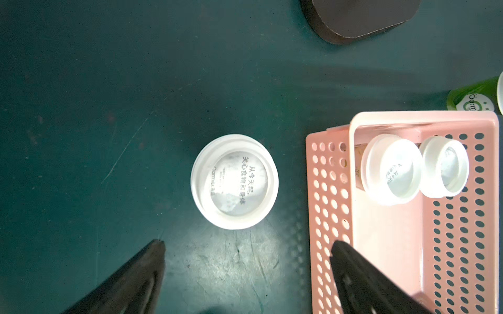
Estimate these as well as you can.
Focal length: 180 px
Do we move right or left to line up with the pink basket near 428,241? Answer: Right
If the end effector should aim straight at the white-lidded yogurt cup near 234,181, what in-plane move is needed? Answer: Left: 1.2 centimeters, up: 0.2 centimeters
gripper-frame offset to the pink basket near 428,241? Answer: Right: 31.0 centimeters, down: 17.7 centimeters, forward: 14.2 centimeters
